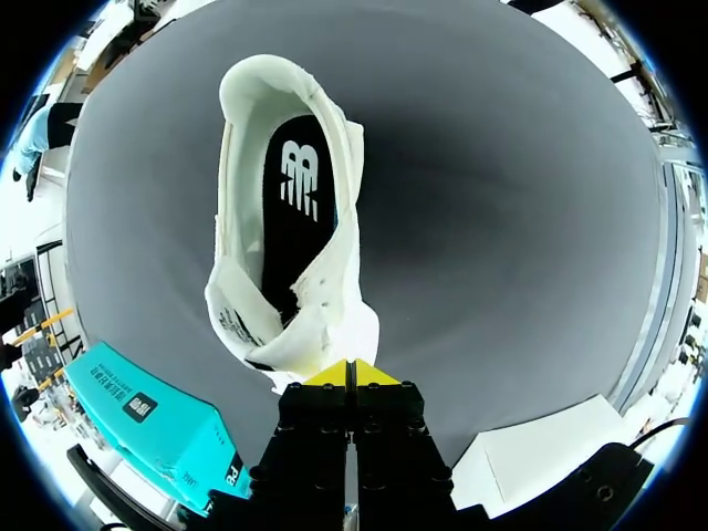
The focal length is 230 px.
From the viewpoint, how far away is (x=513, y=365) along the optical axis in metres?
0.22

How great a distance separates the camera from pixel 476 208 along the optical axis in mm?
186

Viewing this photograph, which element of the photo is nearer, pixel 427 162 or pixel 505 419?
pixel 427 162

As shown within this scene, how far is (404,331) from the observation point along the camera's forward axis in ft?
0.71

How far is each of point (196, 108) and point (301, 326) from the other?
0.28 m

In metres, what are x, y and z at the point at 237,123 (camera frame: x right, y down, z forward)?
(-0.068, -0.087, 0.105)

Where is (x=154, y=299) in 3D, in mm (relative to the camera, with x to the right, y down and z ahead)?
(-275, 39, 237)

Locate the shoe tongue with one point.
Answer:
(246, 314)

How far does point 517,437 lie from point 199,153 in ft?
1.85

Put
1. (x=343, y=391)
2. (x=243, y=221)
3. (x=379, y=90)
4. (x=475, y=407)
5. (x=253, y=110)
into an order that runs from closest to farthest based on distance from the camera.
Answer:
(x=343, y=391) → (x=253, y=110) → (x=243, y=221) → (x=379, y=90) → (x=475, y=407)

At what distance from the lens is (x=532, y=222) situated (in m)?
0.18

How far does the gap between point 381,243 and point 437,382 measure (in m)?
0.17

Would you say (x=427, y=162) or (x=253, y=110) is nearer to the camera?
(x=253, y=110)

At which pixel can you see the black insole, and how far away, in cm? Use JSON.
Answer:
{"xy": [294, 210], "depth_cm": 16.0}

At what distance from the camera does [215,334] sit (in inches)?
9.32

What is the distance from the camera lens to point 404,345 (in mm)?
221

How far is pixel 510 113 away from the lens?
0.16m

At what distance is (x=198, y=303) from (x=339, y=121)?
0.796ft

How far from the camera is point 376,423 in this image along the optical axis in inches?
2.63
